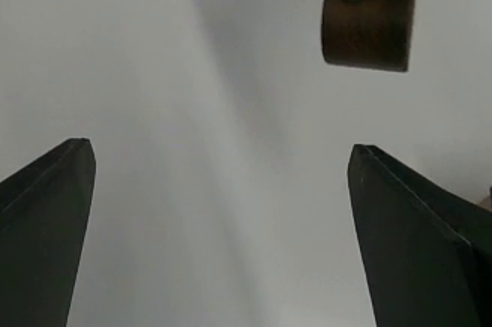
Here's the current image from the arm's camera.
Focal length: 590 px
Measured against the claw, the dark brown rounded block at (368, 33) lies right.
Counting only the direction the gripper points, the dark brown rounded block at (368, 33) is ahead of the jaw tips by 6 centimeters.
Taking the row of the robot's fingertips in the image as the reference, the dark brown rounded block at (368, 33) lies above it.
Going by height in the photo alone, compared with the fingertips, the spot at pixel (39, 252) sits lower.
